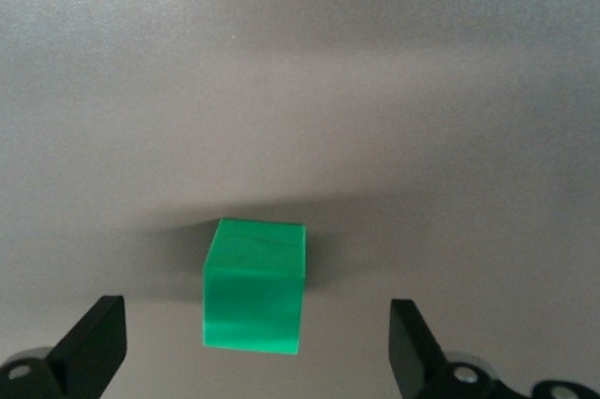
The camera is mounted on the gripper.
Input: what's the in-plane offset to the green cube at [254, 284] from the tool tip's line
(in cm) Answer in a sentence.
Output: The in-plane displacement between the gripper axis and the green cube at [254, 284] amounts to 0 cm left and 2 cm up.
